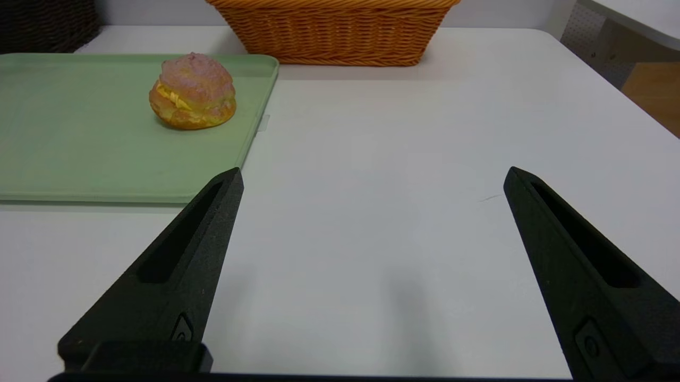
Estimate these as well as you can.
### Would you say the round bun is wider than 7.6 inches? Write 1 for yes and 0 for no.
0

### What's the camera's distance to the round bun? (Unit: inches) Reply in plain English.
The distance between the lens and the round bun is 12.4 inches.

